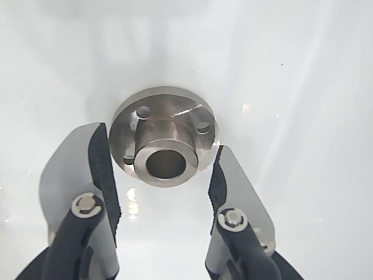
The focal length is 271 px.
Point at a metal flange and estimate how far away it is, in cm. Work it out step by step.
Pixel: (162, 136)
Edges: (159, 86), (167, 187)
Apparent size = √((167 - 159)² + (187 - 86)²) = 101 px
Physical size ≈ 4.8 cm
Distance from the camera = focal length · physical size / apparent size = 271 · 4.8 / 101 = 12.9 cm
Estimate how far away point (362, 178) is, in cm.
17.1
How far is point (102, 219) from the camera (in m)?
0.084
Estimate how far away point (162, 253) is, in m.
0.213
